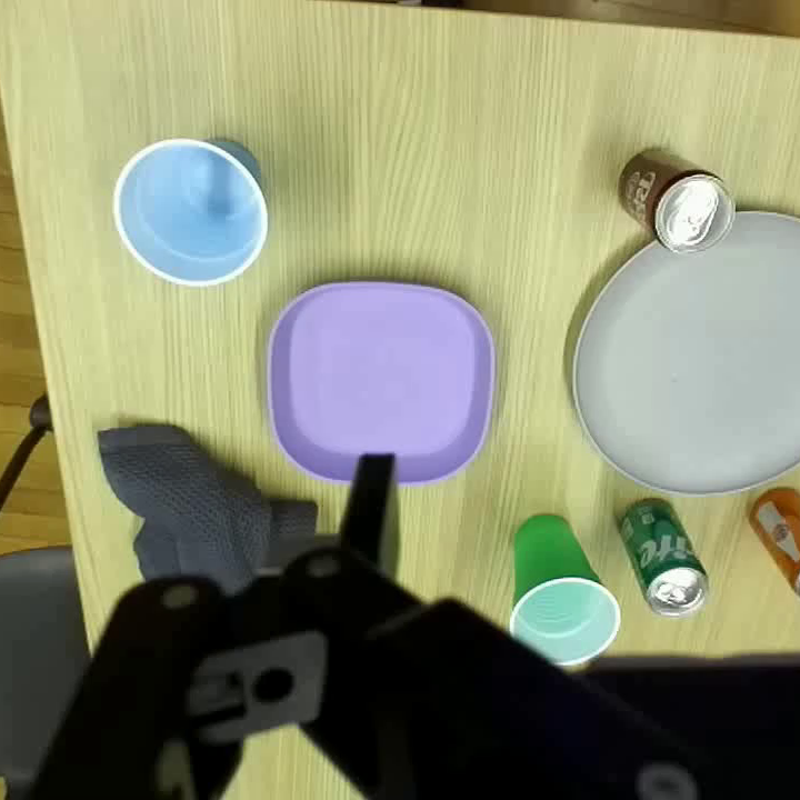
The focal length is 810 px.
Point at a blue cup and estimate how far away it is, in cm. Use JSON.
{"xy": [192, 212], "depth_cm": 59.9}
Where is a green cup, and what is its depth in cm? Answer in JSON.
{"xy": [568, 609], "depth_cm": 70.5}
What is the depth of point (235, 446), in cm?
70.7
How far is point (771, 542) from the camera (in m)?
0.734
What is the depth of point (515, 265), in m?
0.654
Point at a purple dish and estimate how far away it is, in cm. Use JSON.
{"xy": [380, 346], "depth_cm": 67.6}
